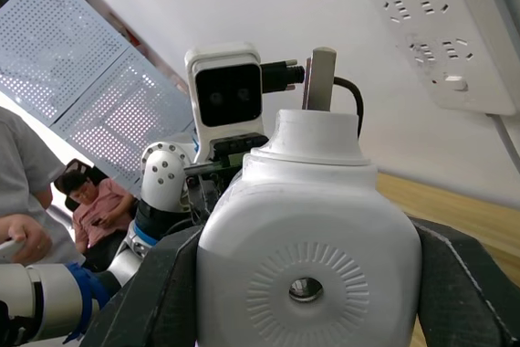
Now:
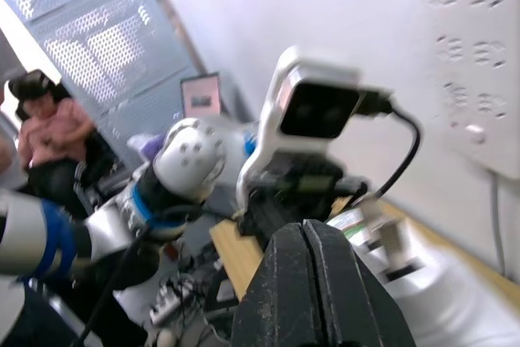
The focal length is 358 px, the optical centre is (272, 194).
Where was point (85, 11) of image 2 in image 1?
[97, 97]
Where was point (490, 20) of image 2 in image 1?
out of view
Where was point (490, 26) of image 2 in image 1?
out of view
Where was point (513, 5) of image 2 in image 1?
out of view
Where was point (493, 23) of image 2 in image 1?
out of view
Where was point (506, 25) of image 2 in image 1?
out of view
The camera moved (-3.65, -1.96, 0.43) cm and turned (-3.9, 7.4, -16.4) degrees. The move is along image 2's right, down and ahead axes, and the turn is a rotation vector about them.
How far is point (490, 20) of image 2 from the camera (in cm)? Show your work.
In image 1: out of view, so can't triangulate
Depth by eye ≈ 23.2 cm
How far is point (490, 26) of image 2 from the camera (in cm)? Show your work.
In image 1: out of view, so can't triangulate
Depth by eye ≈ 23.4 cm
